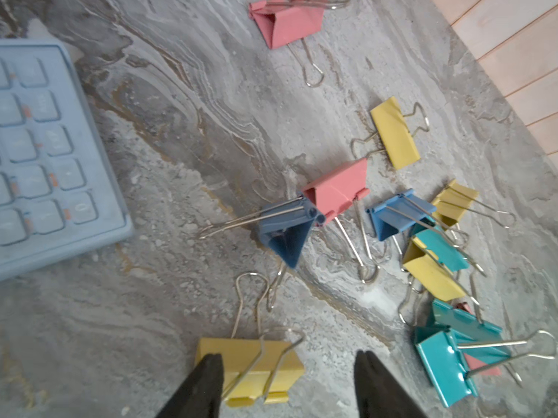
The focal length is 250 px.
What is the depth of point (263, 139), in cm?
15.3
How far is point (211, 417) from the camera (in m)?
0.08
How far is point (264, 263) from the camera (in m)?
0.14
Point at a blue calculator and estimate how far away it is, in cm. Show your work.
Position in the image: (15, 166)
Edges: (33, 39), (36, 268)
Apparent size = √((36 - 33)² + (268 - 39)²) = 229 px
Actual size ≈ 8.1 cm
Depth = focal length · actual size / apparent size = 250 · 8.1 / 229 = 8.8 cm
